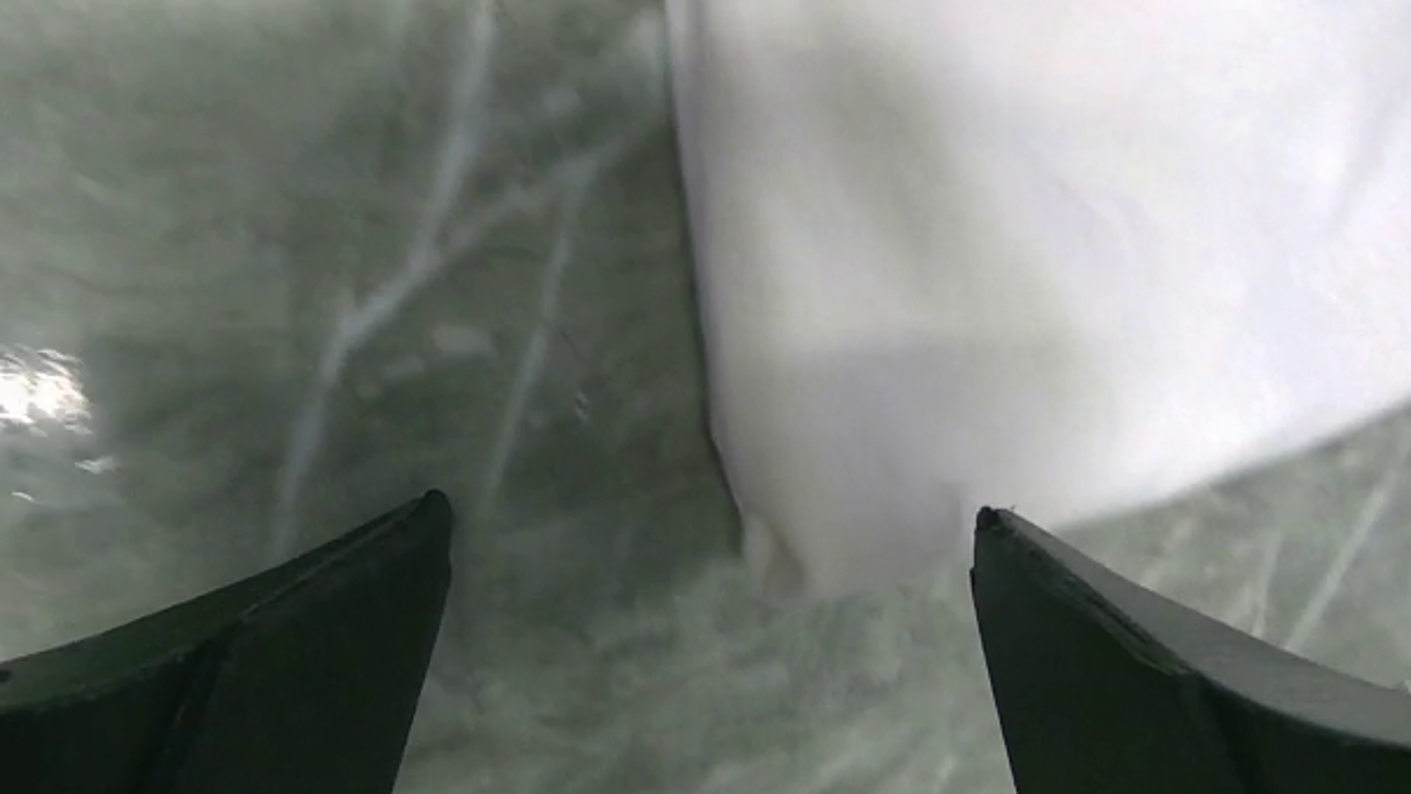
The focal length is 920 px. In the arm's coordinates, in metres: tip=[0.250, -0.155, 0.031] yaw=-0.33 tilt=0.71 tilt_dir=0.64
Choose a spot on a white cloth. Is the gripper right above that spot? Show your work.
White cloth: pixel (1092, 162)
Going straight down, the gripper lands at: (659, 476)
Error right in the image ≈ 0.081 m
Error up in the image ≈ 0.056 m
Image right, in the arm's axes = (cos(yaw), sin(yaw)) = (cos(-0.33), sin(-0.33)) = (0.946, -0.324)
Image up, in the arm's axes = (-sin(yaw), cos(yaw)) = (0.324, 0.946)
Move = error right × image right + error up × image up = 0.081 × (0.946, -0.324) + 0.056 × (0.324, 0.946) = (0.095, 0.027) m
New position = tip + move = (0.250, -0.155) + (0.095, 0.027) = (0.345, -0.128) m
Distance to move = √(0.095² + 0.027²) = 0.099 m
Lined up (within 0.02 m)? 0.099 ≥ 0.02, so no
